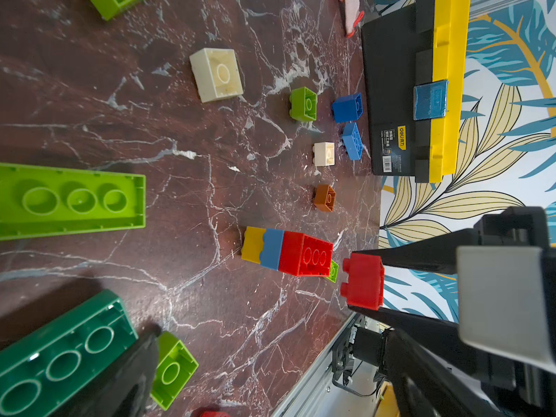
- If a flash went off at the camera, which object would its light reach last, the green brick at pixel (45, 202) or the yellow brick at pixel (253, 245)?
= the yellow brick
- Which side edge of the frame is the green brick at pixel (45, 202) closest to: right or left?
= left
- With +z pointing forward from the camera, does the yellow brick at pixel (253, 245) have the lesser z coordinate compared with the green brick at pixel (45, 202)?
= no
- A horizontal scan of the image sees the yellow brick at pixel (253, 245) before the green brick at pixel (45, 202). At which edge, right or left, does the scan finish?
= left
